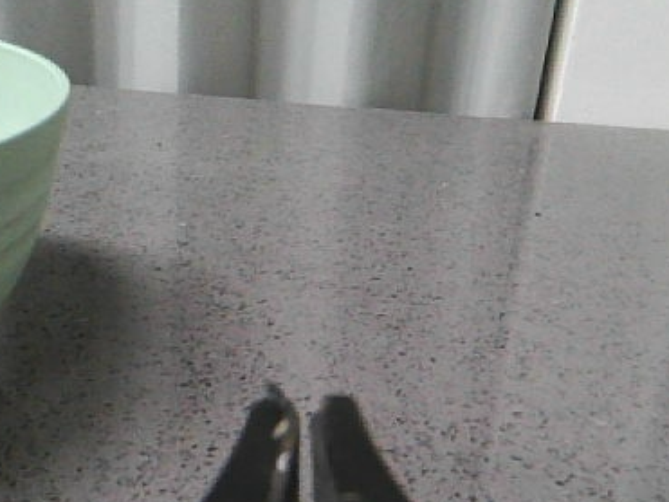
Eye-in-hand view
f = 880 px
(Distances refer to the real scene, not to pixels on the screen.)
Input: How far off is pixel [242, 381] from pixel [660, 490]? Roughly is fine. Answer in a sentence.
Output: In the real scene, pixel [660, 490] and pixel [242, 381] are separated by 135 millimetres, point to point.
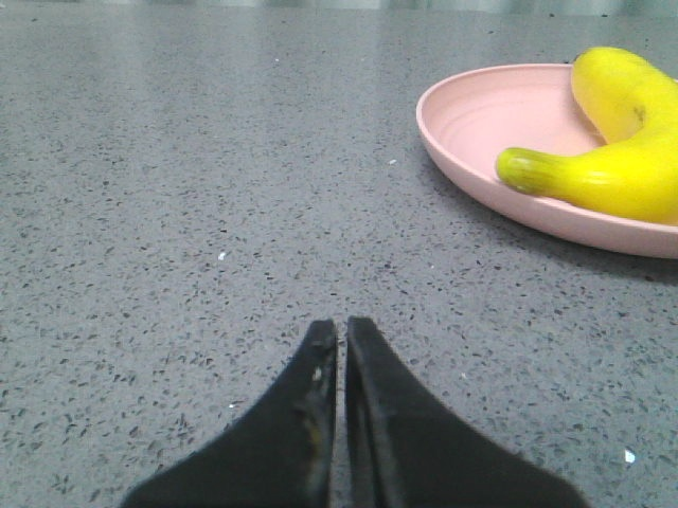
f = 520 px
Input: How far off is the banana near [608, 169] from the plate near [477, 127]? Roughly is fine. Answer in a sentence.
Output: In the real scene, the plate near [477, 127] and the banana near [608, 169] are separated by 120 millimetres, point to point.
